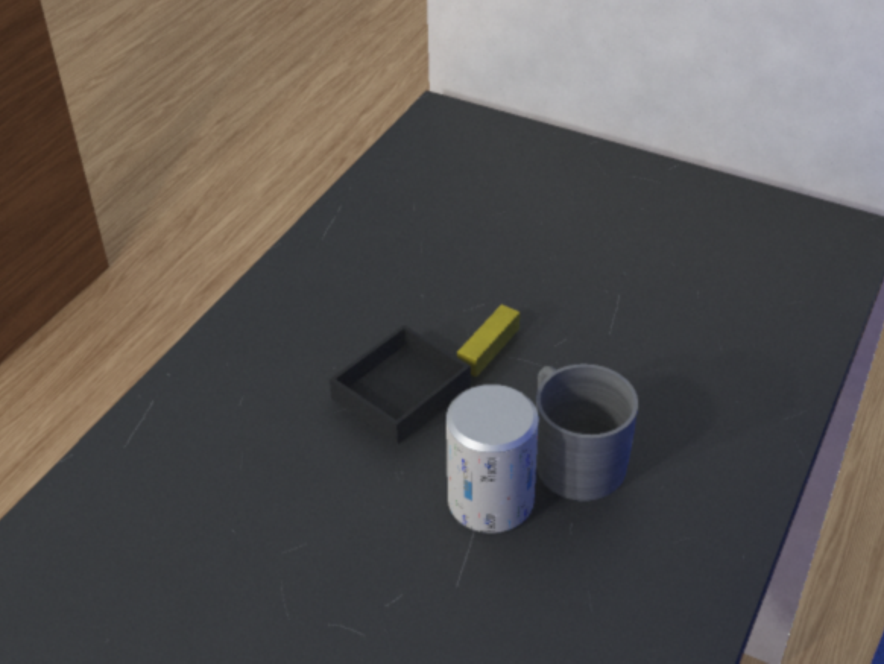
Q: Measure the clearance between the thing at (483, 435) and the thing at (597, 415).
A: approximately 1.0 cm
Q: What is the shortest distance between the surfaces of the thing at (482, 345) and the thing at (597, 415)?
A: approximately 7.7 cm
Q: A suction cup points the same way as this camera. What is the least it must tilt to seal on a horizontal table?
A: approximately 47 degrees
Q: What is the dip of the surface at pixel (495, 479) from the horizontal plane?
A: approximately 90 degrees
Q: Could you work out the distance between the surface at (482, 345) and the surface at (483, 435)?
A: approximately 21.1 cm
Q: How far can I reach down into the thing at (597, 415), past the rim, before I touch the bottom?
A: approximately 8.1 cm
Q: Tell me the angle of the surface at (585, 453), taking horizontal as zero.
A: approximately 89 degrees
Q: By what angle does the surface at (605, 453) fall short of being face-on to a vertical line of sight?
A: approximately 89 degrees
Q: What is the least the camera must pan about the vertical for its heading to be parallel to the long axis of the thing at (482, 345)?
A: approximately 34 degrees
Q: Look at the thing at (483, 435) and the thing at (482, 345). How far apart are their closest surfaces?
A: approximately 11.4 cm
